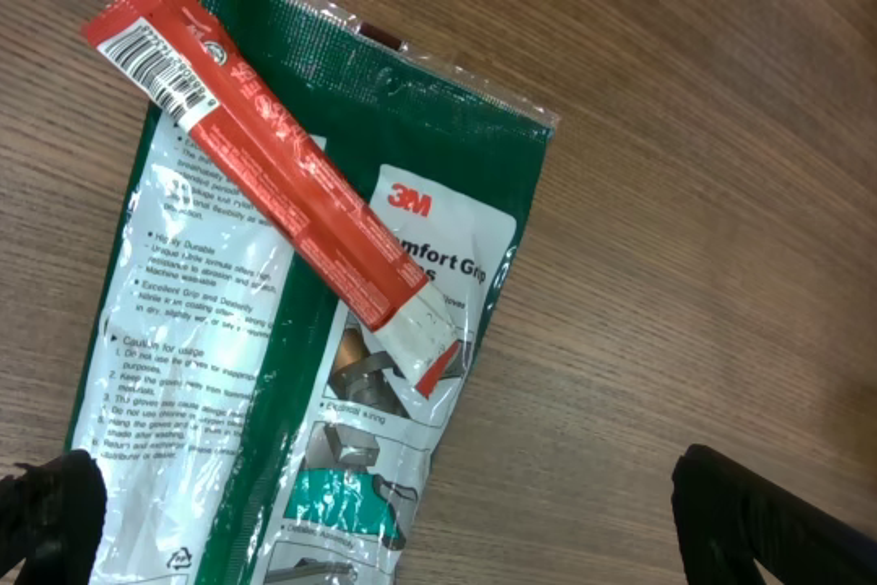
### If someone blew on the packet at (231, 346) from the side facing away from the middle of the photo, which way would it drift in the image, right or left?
right

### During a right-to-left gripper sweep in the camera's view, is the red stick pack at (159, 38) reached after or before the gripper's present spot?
after

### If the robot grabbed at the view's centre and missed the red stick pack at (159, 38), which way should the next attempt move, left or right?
left

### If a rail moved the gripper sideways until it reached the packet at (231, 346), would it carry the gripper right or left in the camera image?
left

